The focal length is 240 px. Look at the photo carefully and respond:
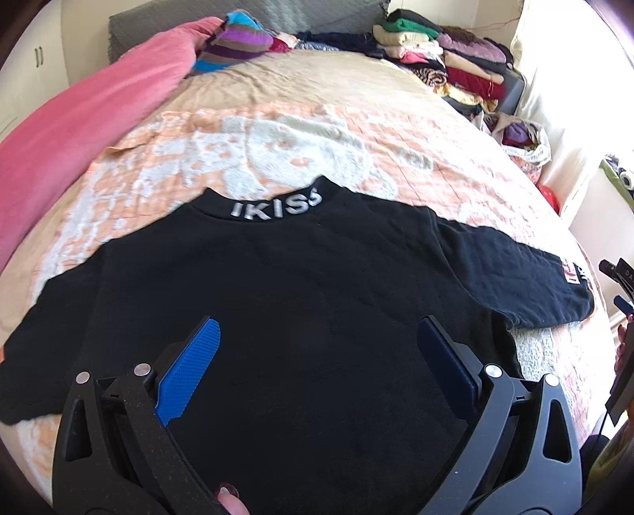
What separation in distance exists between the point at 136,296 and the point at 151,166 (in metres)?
0.239

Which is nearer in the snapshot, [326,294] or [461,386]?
[461,386]

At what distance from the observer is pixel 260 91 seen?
0.524 meters

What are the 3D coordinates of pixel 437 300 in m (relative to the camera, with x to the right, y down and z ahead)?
(0.112, 0.044, 0.202)

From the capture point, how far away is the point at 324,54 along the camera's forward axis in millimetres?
1037

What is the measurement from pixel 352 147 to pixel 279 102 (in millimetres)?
237

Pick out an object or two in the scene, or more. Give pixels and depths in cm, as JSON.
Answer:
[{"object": "orange-and-white quilt", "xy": [277, 139], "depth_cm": 35.2}]

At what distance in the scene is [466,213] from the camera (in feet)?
0.975

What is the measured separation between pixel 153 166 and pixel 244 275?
0.870 feet

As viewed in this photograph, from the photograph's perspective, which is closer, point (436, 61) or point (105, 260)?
point (105, 260)

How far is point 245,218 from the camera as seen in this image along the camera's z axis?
0.227 m

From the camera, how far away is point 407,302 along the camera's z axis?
0.655ft

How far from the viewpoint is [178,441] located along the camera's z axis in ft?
0.360

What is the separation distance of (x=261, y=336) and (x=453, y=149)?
1.636 ft

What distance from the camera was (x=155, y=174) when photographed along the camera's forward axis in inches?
11.41

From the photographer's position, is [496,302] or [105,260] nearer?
[105,260]

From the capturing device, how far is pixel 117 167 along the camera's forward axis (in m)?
0.301

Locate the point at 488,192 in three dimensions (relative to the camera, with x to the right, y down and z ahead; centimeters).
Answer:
(29.9, -10.4, 33.8)
